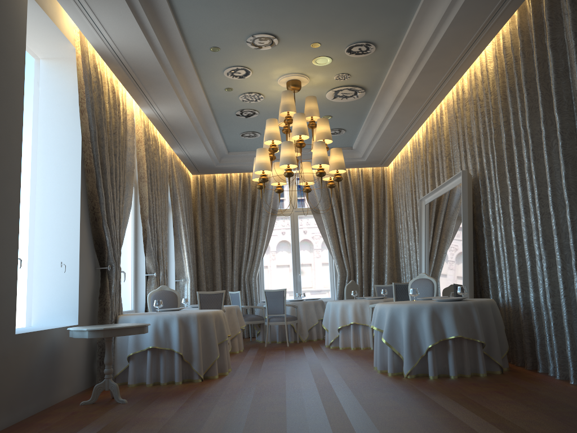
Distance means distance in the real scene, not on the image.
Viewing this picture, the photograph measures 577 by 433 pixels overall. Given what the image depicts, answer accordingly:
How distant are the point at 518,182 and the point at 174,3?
452 centimetres

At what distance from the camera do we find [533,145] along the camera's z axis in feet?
18.3

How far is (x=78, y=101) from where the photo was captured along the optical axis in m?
6.18

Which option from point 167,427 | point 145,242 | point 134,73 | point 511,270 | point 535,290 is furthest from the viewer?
point 145,242

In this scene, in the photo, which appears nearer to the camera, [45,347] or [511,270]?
[45,347]

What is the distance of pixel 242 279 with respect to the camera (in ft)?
39.7

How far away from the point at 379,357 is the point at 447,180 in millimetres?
3042

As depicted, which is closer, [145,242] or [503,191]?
[503,191]

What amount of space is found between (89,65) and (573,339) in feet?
20.4

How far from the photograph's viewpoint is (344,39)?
6662mm

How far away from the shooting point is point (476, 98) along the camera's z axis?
7147 mm

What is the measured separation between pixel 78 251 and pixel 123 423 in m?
2.43

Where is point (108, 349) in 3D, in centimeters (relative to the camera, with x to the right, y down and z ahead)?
(-187, 138, 520)

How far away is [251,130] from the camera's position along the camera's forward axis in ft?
33.4

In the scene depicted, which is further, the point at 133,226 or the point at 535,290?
the point at 133,226

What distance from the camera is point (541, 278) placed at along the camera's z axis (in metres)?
5.59

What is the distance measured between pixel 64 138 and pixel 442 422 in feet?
17.0

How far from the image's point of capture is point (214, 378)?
6266 mm

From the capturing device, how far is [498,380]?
5.29 m

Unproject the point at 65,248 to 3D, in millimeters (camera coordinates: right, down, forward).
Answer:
(-2642, 376, 5909)

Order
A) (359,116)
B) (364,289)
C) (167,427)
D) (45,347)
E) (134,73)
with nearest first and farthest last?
(167,427)
(45,347)
(134,73)
(359,116)
(364,289)

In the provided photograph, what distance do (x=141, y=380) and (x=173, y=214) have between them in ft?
16.7

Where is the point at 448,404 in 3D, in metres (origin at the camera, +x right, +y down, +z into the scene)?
(1.39, 1.63, 4.34)
